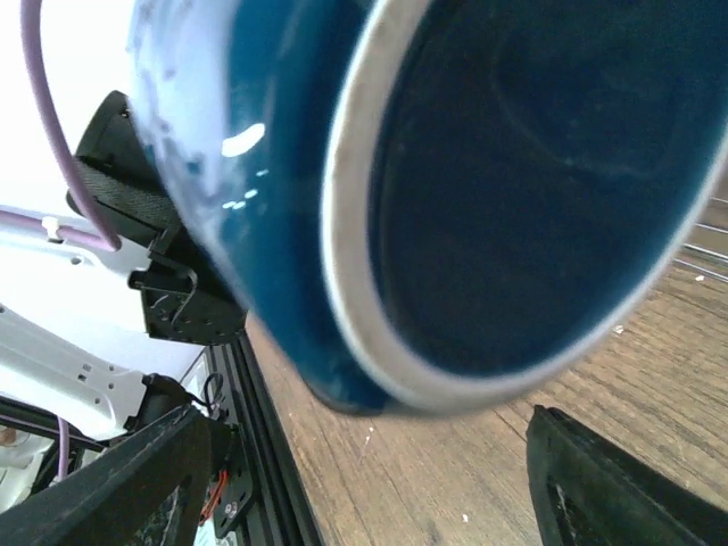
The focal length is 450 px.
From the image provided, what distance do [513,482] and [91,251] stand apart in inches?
11.80

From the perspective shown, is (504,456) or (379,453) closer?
(504,456)

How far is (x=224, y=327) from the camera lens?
0.300 m

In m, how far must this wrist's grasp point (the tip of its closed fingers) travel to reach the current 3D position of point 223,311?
0.212

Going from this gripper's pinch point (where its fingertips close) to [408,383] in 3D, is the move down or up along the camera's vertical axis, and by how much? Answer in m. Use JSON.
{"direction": "up", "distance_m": 0.020}

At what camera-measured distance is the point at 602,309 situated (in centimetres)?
7.6

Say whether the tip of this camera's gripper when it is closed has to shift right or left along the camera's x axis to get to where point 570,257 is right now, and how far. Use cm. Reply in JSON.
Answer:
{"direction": "right", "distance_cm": 3.4}

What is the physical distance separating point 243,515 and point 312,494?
0.343 feet

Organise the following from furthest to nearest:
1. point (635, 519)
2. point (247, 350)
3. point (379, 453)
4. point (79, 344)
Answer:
1. point (79, 344)
2. point (247, 350)
3. point (379, 453)
4. point (635, 519)

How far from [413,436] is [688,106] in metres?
0.324

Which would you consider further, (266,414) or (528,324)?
(266,414)

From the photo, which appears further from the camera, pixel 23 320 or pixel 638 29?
pixel 23 320

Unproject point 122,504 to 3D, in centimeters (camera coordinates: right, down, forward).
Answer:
(-3.4, 3.3, 6.2)

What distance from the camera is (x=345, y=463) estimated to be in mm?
395

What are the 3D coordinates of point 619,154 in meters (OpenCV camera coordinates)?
(0.044, -0.020, 0.075)

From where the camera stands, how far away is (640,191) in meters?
0.076

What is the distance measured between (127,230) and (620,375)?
0.305 m

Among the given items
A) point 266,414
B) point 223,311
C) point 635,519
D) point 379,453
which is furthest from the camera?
point 266,414

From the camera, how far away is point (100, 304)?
29.3 cm

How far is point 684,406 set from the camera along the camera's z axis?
0.231 m

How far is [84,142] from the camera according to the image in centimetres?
20.9

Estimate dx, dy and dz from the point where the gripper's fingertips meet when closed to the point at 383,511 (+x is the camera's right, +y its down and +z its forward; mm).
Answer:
(15, 148, 242)

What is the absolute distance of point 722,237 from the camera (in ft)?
0.848

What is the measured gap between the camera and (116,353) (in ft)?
2.485

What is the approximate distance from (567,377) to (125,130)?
0.956 feet

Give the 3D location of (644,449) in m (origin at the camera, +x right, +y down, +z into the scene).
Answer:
(0.150, 0.094, 0.234)

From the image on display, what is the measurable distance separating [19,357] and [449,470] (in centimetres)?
36.6
